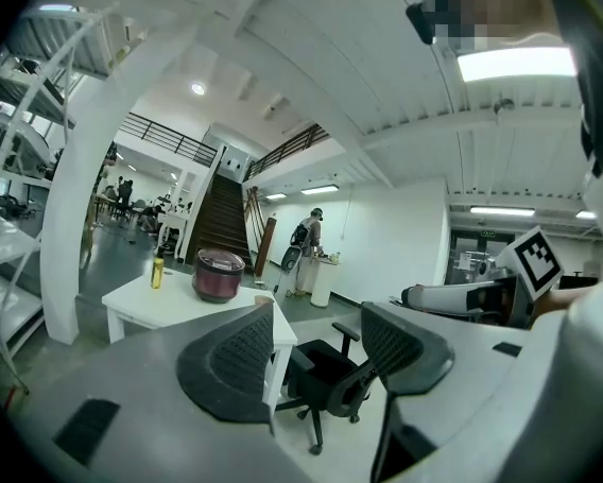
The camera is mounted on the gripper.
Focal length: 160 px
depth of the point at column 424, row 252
7 ft
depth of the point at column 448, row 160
5 ft
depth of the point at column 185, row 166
17 ft
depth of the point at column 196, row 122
17 ft
